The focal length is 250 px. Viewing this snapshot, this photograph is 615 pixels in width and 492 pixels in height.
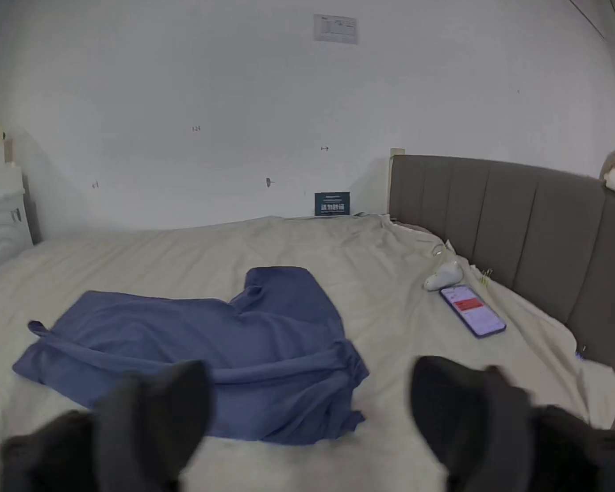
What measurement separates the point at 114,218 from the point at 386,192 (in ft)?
4.863

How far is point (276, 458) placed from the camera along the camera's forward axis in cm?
21.8

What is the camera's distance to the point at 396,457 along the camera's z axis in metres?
0.207

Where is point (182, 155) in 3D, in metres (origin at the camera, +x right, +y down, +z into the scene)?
(-0.604, -0.437, 1.069)

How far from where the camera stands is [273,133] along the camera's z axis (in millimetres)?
1097

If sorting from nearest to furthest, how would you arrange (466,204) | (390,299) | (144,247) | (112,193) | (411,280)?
1. (390,299)
2. (411,280)
3. (466,204)
4. (144,247)
5. (112,193)

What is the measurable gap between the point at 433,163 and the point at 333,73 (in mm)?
684

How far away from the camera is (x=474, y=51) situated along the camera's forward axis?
994 mm

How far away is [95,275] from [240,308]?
0.551 metres

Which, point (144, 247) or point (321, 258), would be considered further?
point (144, 247)

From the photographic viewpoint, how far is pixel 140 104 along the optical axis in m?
0.945

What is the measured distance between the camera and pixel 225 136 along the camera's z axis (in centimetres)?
107.1

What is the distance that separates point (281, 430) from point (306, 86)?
4.100ft

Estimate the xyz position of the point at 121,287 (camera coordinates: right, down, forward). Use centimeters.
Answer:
(-49.6, 10.9, 54.8)

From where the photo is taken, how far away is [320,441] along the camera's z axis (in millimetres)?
238

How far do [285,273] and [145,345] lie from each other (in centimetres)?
34.1

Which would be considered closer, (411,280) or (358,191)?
(411,280)

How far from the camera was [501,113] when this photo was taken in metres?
1.149

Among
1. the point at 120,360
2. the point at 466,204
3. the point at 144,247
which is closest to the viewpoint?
the point at 120,360

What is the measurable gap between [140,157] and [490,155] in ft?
6.569

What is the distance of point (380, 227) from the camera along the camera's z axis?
94.2 cm

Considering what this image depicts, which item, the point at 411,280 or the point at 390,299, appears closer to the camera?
the point at 390,299

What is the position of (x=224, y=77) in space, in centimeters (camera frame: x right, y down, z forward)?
(-39.4, -78.9, 97.0)
